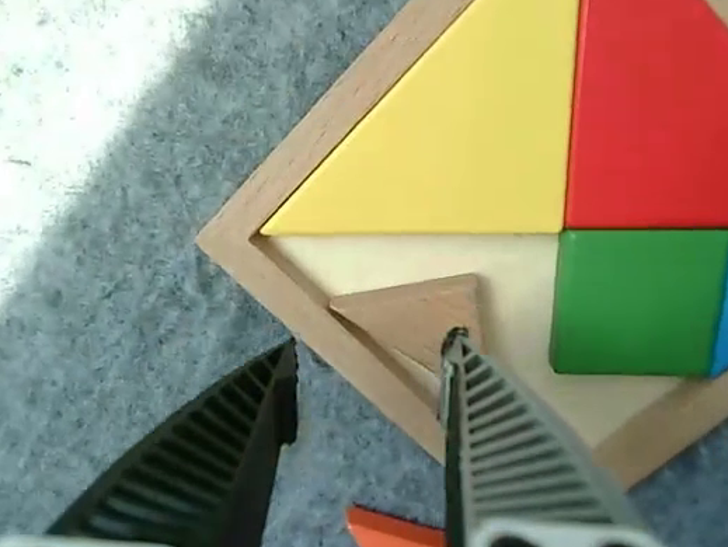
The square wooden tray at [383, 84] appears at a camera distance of 134 millimetres.
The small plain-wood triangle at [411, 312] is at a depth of 151 millimetres.
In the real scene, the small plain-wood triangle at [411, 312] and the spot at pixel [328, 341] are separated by 21 millimetres, point to point.
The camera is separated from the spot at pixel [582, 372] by 151 millimetres.
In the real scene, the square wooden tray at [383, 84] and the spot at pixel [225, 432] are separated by 78 millimetres, point to point.
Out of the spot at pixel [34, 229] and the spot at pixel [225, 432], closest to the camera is the spot at pixel [225, 432].
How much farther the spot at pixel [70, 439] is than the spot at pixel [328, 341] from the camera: 23 millimetres.
